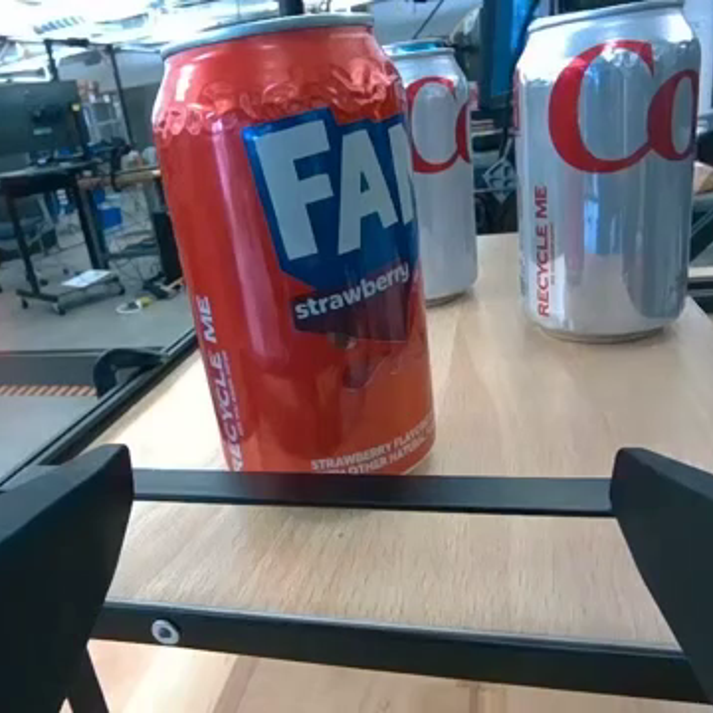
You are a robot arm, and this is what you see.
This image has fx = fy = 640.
Q1. what's the in-plane offset to the red strawberry can at x=278, y=111 from the tool tip's line
(in millimeters) Leave out the unit. Positive means left and down.
A1. [+20, -60]

Q2. Along the approach axis only, how far from the fingertips to the silver can at x=609, y=66, in millimeters? Leave out the unit.
A2. 173

Q3. how much do i slide the jaws over and up or down so they're lined up on the silver can at x=609, y=66
(in millimeters) Leave out the unit. Count left and down as positive.
A3. [-102, -79]

Q4. Estimate how much forward motion is left before the fingertips come level with the red strawberry can at x=278, y=111. (in millimeters) Leave out the unit.
A4. 81

